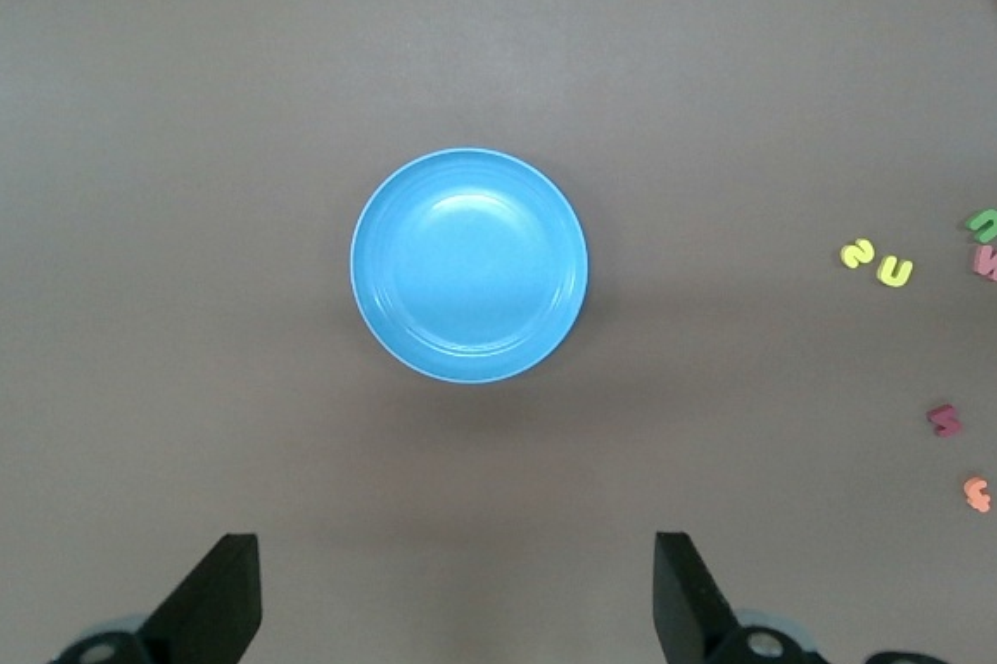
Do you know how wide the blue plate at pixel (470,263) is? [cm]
19.7 centimeters.
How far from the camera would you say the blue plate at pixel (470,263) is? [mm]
571 millimeters.
